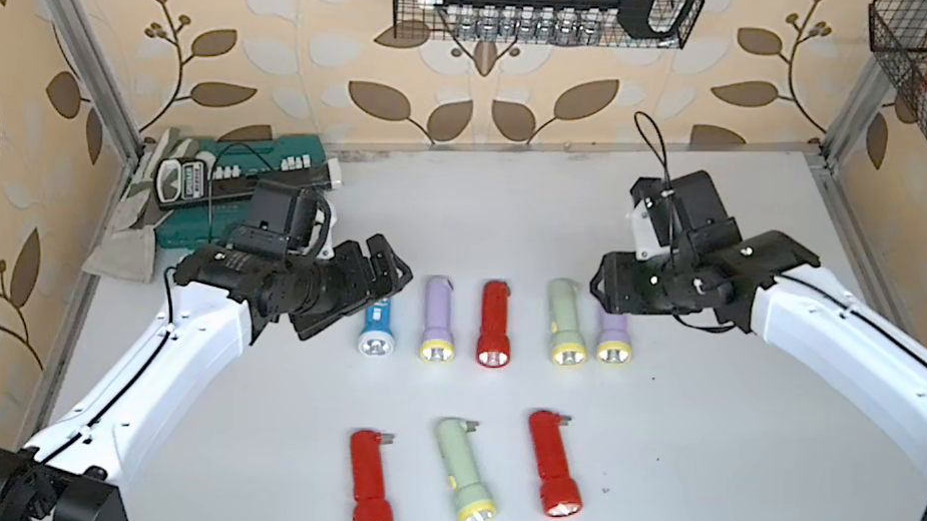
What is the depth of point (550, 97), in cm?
119.3
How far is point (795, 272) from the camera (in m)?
0.59
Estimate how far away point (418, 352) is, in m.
0.97
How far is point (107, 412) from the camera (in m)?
0.47
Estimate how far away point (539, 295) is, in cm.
102.1
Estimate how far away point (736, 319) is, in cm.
61.8
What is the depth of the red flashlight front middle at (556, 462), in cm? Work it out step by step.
Actual size ≈ 12.3 cm
Endpoints: (549, 410), (564, 515)
Apparent size = √((564 − 549)² + (515 − 410)²) = 106 px
Focal length ≈ 740 px
Depth = focal length × actual size ÷ apparent size = 740 × 12.3 ÷ 106 = 85.9 cm
